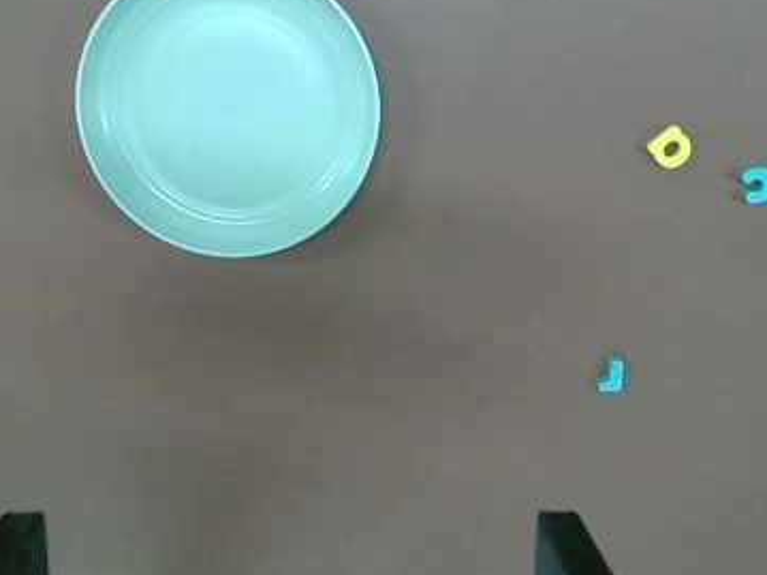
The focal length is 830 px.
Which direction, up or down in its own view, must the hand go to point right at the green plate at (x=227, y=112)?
up
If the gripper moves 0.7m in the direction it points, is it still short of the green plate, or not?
No.
